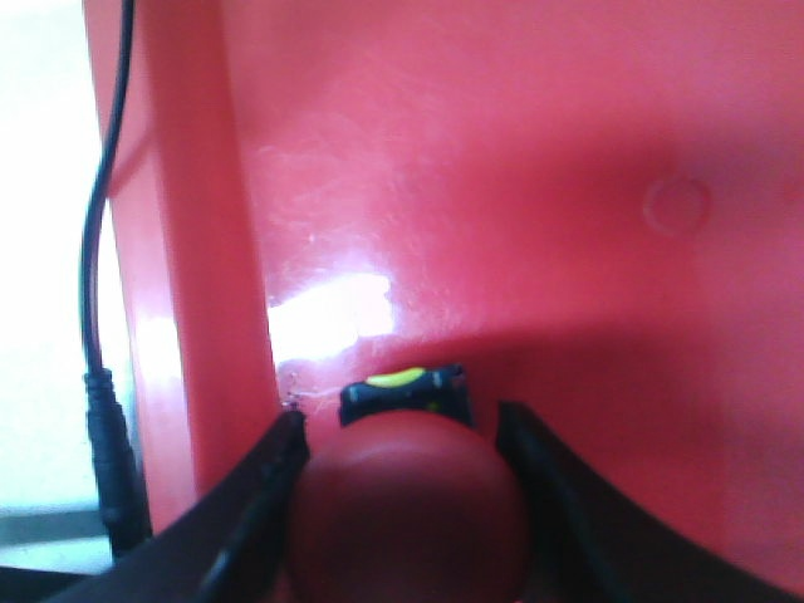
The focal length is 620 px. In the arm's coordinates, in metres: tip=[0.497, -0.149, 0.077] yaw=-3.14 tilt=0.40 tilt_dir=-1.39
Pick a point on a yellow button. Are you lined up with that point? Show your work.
Yellow button: at (408, 376)
Spot straight below the gripper: (413, 456)
Offset right in the picture: about -0.002 m
Offset up in the picture: about 0.013 m
Picture right, in the arm's axes = (cos(yaw), sin(yaw)) = (cos(-3.14), sin(-3.14)) = (-1.000, -0.002)
Picture up, in the arm's axes = (-sin(yaw), cos(yaw)) = (0.002, -1.000)
Move = offset right * picture right + offset up * picture up = -0.002 * (-1.000, -0.002) + 0.013 * (0.002, -1.000) = (0.002, -0.013) m
Target = tip + move = (0.497, -0.149) + (0.002, -0.013) = (0.499, -0.162) m
Length of the move = sqrt(0.002^2 + (-0.013)^2) = 0.013 m
Lined up (within 0.02 m)? 0.013 < 0.02, so yes
